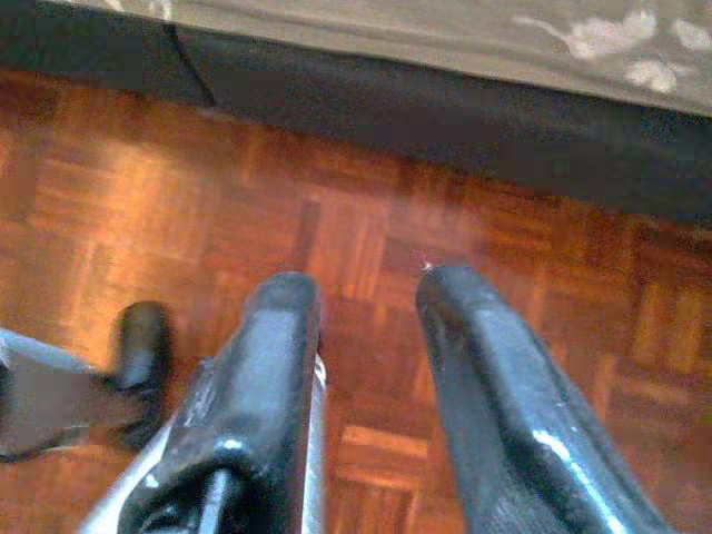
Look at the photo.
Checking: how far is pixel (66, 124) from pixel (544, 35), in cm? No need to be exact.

Approx. 65 cm

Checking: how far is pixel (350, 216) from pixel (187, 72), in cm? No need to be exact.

Approx. 29 cm

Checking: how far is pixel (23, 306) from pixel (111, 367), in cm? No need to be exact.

Approx. 15 cm

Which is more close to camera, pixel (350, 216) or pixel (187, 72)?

Pixel (187, 72)

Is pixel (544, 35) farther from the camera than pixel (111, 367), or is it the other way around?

Pixel (111, 367)

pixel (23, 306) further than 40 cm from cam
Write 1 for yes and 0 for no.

1

